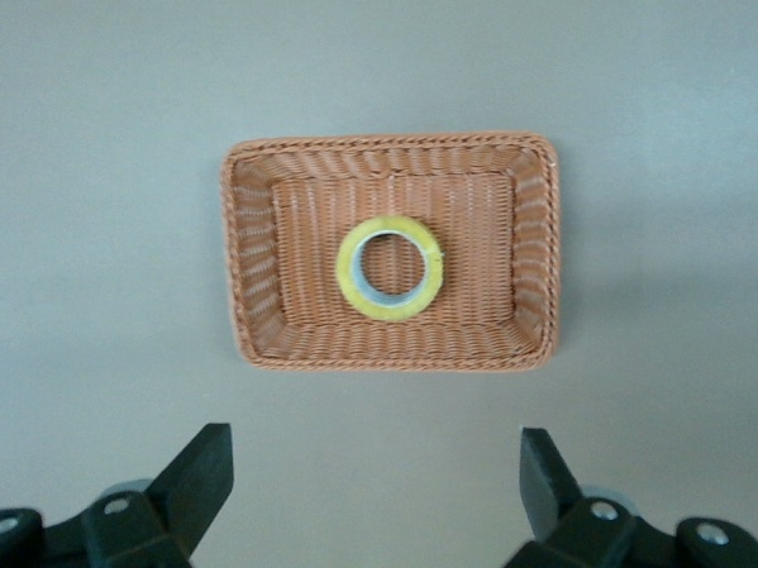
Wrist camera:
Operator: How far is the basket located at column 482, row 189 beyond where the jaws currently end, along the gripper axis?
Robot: 395 mm
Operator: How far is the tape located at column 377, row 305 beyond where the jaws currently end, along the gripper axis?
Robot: 369 mm
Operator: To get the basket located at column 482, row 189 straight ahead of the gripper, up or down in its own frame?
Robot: up
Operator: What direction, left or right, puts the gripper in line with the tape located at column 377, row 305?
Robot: left
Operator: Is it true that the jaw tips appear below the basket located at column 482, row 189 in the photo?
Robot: yes
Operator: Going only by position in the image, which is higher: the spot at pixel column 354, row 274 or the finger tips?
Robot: the spot at pixel column 354, row 274
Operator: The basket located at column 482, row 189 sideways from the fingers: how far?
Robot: 92 mm right
